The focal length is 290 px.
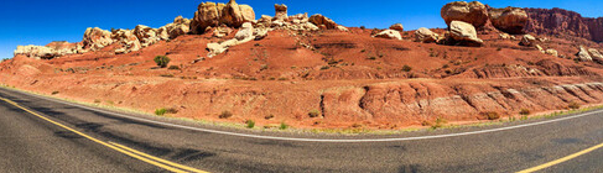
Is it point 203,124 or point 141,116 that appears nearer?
point 203,124

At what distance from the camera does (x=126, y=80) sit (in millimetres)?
30240

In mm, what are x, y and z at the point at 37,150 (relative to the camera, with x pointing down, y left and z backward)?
(1560, 6093, -8738)

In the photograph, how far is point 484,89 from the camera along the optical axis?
16018 mm

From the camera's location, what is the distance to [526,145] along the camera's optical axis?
5.80 meters

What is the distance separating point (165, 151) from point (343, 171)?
14.9 feet

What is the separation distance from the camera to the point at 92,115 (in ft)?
50.9

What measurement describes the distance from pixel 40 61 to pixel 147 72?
5573 cm

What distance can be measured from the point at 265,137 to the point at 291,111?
9214mm

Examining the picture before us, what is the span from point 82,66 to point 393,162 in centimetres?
7885

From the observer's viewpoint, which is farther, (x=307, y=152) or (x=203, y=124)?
(x=203, y=124)

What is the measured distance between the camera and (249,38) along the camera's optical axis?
5945cm

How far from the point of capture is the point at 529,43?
40.9m

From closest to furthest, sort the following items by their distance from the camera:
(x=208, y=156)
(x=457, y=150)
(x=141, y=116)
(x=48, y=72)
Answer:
1. (x=457, y=150)
2. (x=208, y=156)
3. (x=141, y=116)
4. (x=48, y=72)

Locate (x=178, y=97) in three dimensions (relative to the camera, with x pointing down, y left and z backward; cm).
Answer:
(76, 809, -2338)

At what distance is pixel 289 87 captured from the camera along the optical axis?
21.1 m

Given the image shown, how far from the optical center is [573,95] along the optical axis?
16493 mm

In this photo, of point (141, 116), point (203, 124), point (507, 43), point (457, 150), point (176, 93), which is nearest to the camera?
point (457, 150)

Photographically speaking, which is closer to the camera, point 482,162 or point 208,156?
point 482,162

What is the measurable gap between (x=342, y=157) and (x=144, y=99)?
2258 centimetres

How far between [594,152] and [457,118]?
9250 millimetres

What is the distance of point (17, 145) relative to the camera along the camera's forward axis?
31.0ft

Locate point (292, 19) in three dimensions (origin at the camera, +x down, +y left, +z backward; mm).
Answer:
(-15048, 314, -66217)
